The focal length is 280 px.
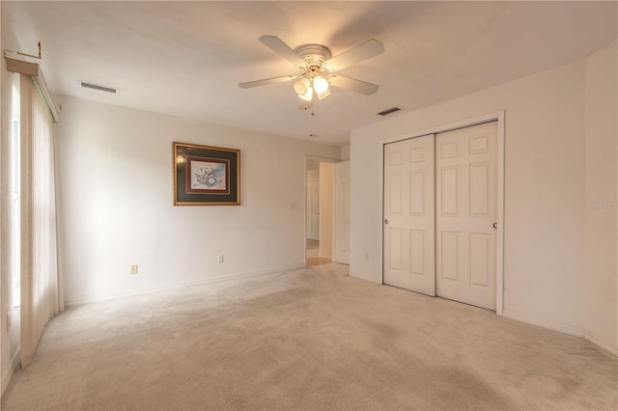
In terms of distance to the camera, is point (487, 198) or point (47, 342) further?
point (487, 198)

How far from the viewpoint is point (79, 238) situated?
3363 millimetres

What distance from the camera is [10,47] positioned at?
2.04 metres

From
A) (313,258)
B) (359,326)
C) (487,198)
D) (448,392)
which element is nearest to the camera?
(448,392)

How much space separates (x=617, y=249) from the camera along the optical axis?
2.20m

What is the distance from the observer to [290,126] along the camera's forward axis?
14.8ft

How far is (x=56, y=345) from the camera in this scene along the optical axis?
2.33m

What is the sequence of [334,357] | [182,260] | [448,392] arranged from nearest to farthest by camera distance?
[448,392] → [334,357] → [182,260]

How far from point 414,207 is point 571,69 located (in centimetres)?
205

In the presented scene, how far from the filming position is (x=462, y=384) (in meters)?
1.82

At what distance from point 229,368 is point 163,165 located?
9.69 ft

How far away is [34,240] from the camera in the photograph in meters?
2.26

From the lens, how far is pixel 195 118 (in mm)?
4098

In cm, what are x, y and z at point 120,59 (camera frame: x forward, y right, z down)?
(246, -166, -128)

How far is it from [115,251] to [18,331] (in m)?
1.51

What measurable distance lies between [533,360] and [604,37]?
8.25 feet

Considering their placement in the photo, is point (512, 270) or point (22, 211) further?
point (512, 270)

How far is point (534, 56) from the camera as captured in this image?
94.7 inches

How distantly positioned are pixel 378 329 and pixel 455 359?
2.26 feet

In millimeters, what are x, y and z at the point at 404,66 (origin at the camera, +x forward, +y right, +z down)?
(2576, 874, -1282)

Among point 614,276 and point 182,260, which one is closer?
point 614,276

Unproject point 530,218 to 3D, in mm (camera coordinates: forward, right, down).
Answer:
(2779, 2197, 129)

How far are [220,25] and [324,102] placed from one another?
1707 millimetres
